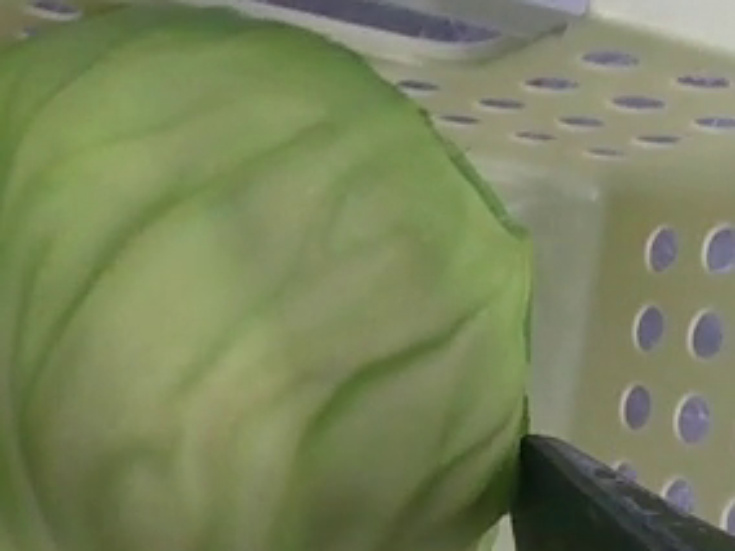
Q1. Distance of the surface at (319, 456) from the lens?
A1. Seen from the camera, the surface at (319, 456) lies at a depth of 126 mm.

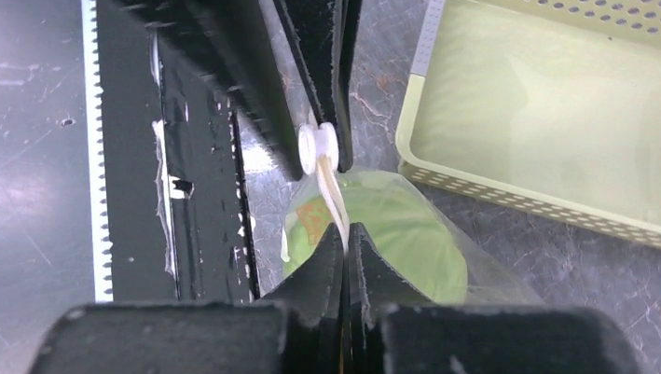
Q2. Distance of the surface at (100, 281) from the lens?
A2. Seen from the camera, the surface at (100, 281) lies at a depth of 342 mm.

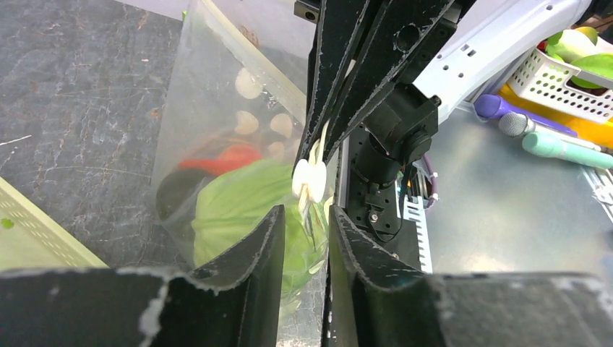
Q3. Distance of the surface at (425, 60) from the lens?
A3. Seen from the camera, the surface at (425, 60) lies at a depth of 159 mm.

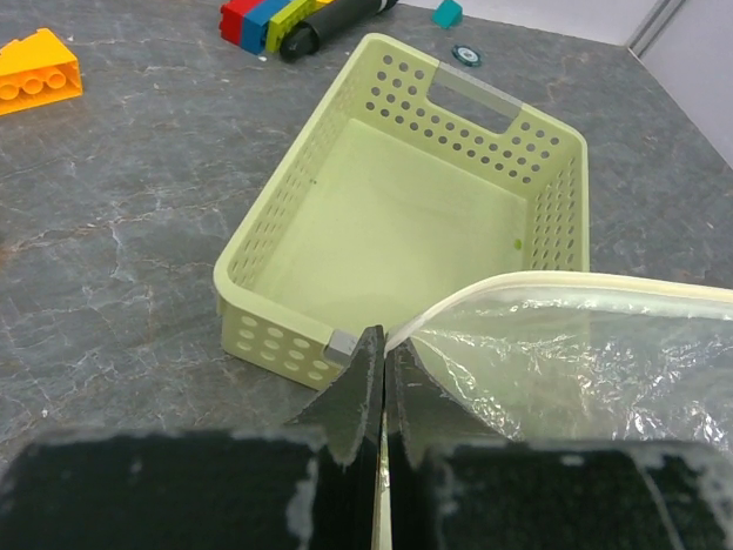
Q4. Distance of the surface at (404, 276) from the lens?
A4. Seen from the camera, the surface at (404, 276) lies at a depth of 389 mm.

